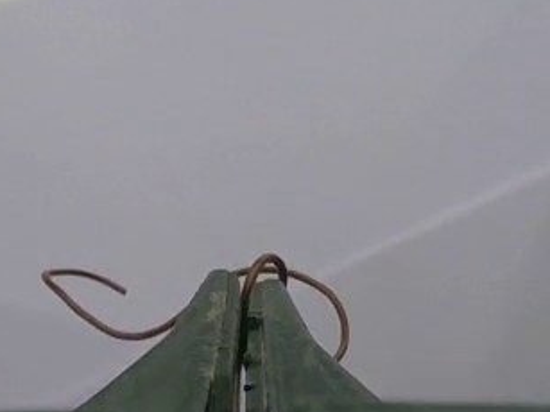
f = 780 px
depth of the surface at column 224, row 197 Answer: 72.5 centimetres, roughly.
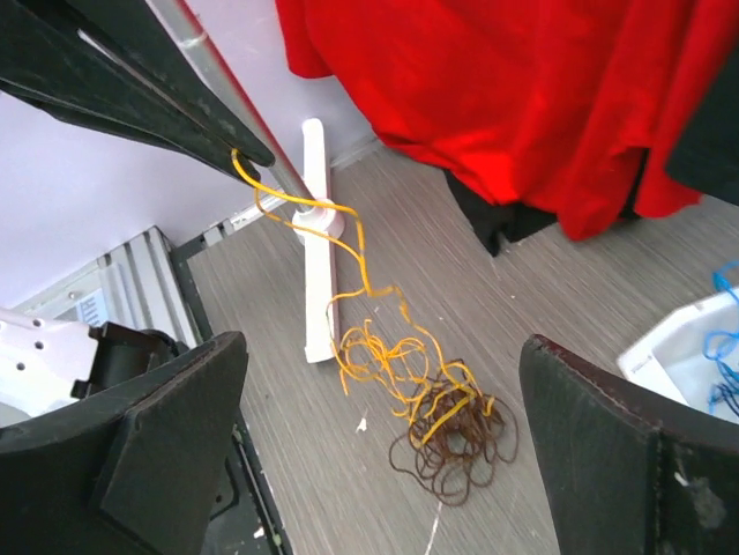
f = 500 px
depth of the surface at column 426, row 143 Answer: 59.3 centimetres, roughly.
